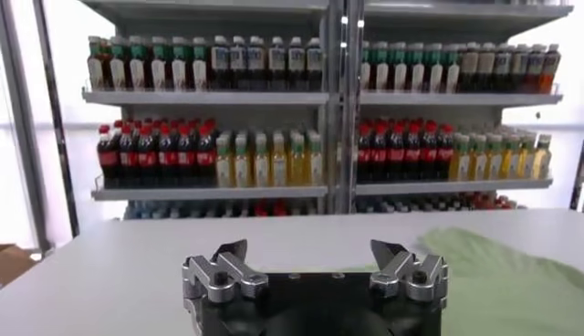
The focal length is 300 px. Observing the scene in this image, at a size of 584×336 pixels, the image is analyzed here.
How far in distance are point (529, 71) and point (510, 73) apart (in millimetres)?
81

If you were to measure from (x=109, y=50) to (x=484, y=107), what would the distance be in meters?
1.745

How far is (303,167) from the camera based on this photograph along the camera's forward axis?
119.6 centimetres

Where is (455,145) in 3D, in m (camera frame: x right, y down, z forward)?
(0.684, -0.113, 1.252)

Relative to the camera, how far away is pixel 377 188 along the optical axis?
1.206 metres

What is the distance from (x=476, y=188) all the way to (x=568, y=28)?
52.06 inches

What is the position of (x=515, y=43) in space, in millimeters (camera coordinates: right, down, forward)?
(1152, -667, 1540)

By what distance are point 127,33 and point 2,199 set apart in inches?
51.13

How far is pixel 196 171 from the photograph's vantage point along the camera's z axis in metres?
1.159

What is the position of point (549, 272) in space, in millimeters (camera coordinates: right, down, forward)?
(426, 165, 494)

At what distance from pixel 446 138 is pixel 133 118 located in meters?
1.392

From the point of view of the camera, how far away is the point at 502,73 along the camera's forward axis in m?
1.218

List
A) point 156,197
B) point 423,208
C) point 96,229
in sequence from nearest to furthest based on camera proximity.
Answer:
point 96,229
point 156,197
point 423,208

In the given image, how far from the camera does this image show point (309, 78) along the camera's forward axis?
3.826ft

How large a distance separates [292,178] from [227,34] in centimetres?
72.7

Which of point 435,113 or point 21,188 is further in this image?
point 21,188

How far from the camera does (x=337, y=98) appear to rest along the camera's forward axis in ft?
3.533

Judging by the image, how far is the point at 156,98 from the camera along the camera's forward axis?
1080 mm

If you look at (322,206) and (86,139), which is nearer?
(322,206)

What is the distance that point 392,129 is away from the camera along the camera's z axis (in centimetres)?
122.7

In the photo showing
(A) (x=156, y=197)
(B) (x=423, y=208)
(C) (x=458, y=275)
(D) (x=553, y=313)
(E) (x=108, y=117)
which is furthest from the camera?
(E) (x=108, y=117)

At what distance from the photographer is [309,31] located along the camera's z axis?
1364mm

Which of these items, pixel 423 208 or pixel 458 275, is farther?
pixel 423 208
